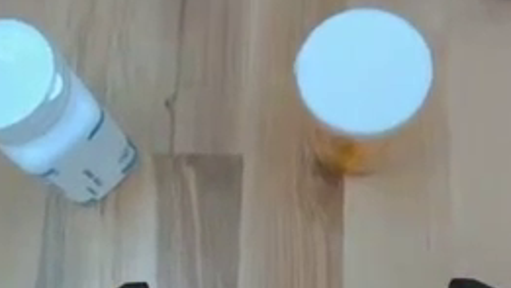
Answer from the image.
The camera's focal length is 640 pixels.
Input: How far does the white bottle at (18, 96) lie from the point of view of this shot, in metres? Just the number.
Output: 0.204
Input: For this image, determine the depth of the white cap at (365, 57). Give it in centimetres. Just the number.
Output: 21.3
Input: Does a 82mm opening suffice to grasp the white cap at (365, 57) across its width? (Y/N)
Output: Y
